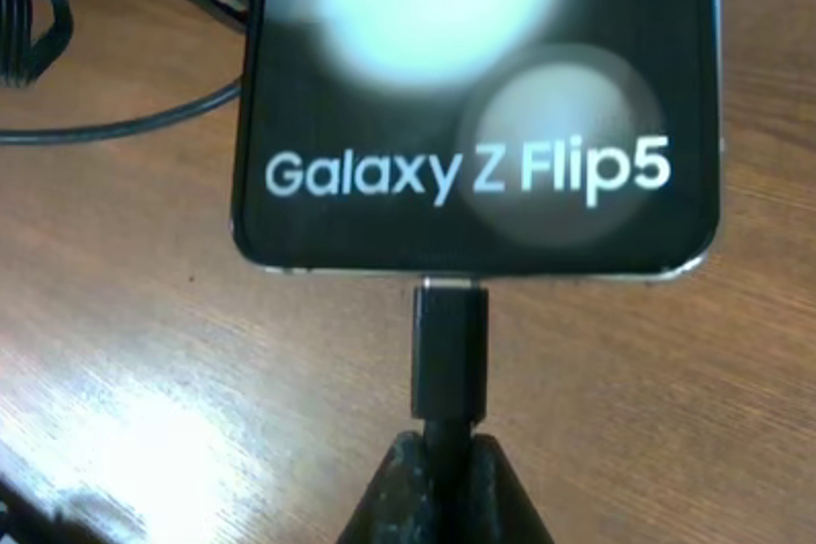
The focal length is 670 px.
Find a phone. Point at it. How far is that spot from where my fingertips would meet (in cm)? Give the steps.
Where the fingertips would meet: pixel (455, 464), depth ≈ 9.5 cm
Phone: pixel (483, 109), depth ≈ 9.2 cm
Forward = object depth - fingertip depth = 9.2 - 9.5 = -0.3 cm
Right of the fingertips ≈ 0.4 cm
Down from the fingertips ≈ -5.0 cm
Total distance = √(forward² + right² + down²) = √((-0.3)² + 0.4² + (-5.0)²) = 5.0 cm
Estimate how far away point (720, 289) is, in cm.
28.7
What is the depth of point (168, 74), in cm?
46.1
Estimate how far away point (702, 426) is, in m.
0.27
